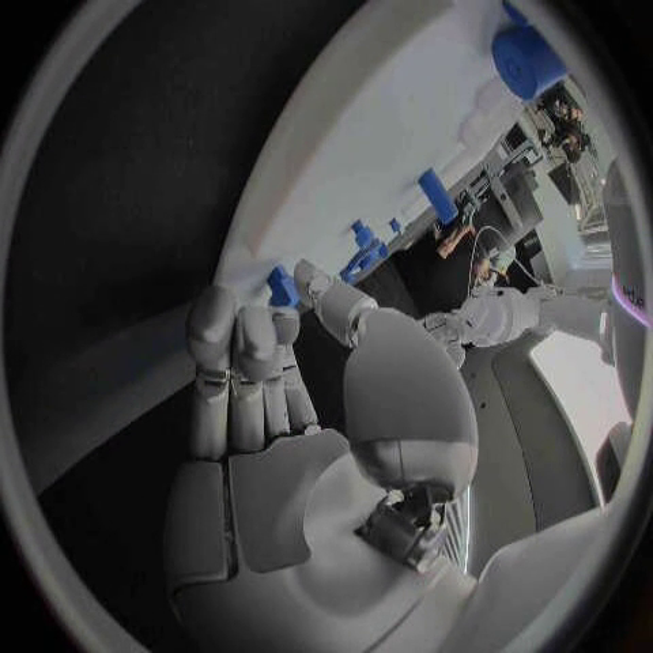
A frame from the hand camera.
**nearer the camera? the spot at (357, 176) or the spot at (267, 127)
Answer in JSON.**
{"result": "spot at (267, 127)"}

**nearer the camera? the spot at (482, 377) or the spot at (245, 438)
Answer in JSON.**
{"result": "spot at (245, 438)"}

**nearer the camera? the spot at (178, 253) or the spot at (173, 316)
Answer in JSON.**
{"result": "spot at (178, 253)"}

